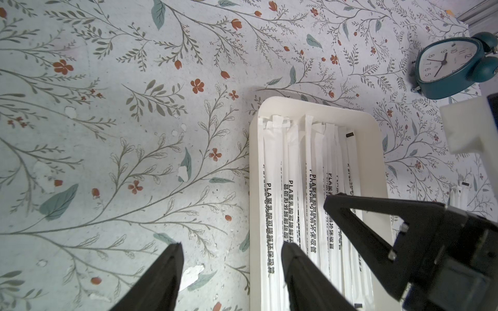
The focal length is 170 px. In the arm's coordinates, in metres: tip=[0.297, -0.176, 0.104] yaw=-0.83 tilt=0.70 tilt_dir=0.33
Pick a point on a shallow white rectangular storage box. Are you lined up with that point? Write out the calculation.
Shallow white rectangular storage box: at (293, 108)
Where the gripper would land, going straight down: (210, 219)
Error right in the image ≈ 0.091 m
Error up in the image ≈ 0.119 m
Image right, in the arm's axes = (cos(yaw), sin(yaw)) = (cos(-0.83), sin(-0.83)) = (0.675, -0.738)
Image up, in the arm's axes = (-sin(yaw), cos(yaw)) = (0.738, 0.675)
Move = error right * image right + error up * image up = 0.091 * (0.675, -0.738) + 0.119 * (0.738, 0.675) = (0.149, 0.013) m
Target = tip + move = (0.297, -0.176) + (0.149, 0.013) = (0.446, -0.163) m
Length of the move = sqrt(0.149^2 + 0.013^2) = 0.150 m
Lined up (within 0.02 m)? 0.150 >= 0.02, so no
